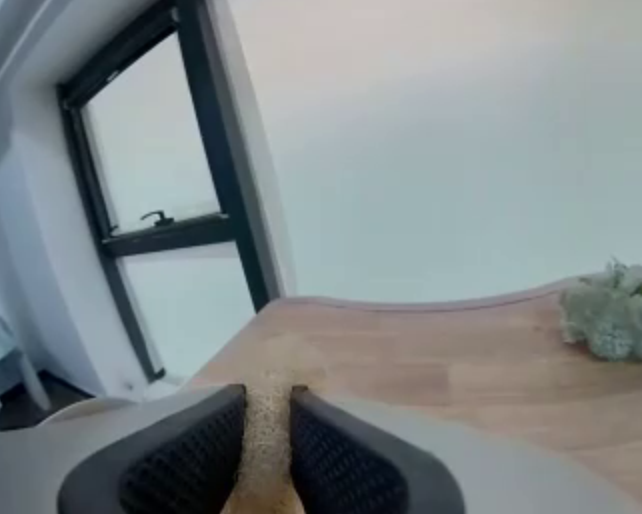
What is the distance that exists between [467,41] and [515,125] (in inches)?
9.90

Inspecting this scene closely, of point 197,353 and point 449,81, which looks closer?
point 449,81

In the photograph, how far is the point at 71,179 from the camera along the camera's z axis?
3.711ft

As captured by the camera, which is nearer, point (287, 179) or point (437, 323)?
point (437, 323)

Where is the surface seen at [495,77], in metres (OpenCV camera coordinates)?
(0.468, -0.453, 0.670)

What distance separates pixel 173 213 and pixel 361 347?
102.2 cm

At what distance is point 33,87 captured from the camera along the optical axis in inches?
35.59

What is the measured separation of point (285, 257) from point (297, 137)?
0.412 metres

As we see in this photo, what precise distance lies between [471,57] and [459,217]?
17.00 inches

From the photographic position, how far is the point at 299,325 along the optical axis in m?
0.565

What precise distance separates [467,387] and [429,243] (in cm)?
59.4

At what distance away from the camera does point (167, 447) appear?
61 mm

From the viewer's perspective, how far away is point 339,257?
991 mm

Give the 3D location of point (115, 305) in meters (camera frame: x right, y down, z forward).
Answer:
(-1.063, 0.272, 1.348)

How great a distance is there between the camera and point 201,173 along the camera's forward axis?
103.7 centimetres

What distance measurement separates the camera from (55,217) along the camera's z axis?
1063 mm

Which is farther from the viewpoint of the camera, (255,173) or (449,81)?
(255,173)

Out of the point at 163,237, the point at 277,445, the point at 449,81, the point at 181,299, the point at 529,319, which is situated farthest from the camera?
the point at 181,299

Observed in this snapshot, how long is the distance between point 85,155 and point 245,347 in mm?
1340

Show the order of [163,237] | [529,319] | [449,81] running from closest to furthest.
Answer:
[529,319], [449,81], [163,237]

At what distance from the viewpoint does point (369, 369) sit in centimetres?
40.9

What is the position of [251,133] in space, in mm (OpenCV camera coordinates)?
(-225, -411, 924)

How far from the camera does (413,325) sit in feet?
1.602
